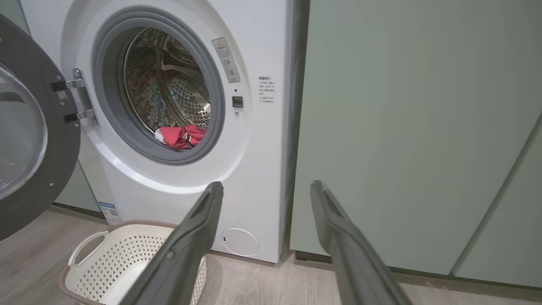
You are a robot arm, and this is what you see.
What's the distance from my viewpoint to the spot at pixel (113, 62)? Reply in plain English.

I'd say 21.3 inches.

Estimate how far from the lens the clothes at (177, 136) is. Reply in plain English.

Looks like 25.0 inches.

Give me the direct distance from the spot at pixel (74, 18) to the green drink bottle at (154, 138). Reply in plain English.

I don't see the green drink bottle anywhere in the frame.

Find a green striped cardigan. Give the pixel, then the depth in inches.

No green striped cardigan in view, so I can't say.

